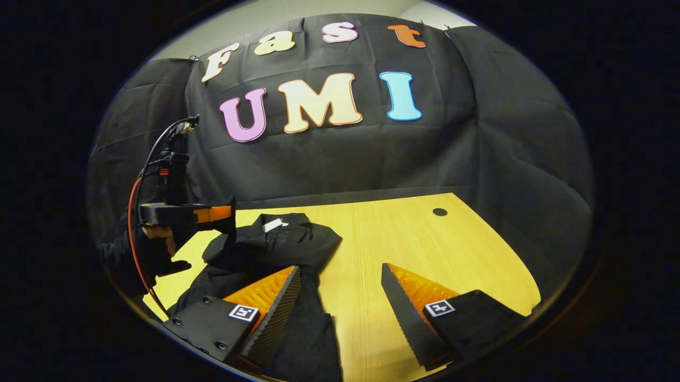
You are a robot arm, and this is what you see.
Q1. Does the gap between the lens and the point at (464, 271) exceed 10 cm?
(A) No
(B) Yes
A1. (B)

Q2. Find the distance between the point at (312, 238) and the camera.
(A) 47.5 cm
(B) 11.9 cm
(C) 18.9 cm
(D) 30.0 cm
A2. (A)

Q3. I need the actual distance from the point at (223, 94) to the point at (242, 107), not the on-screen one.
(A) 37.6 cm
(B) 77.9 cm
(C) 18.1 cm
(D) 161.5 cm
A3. (C)

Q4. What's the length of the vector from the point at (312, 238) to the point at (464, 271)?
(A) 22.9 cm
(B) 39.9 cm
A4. (B)

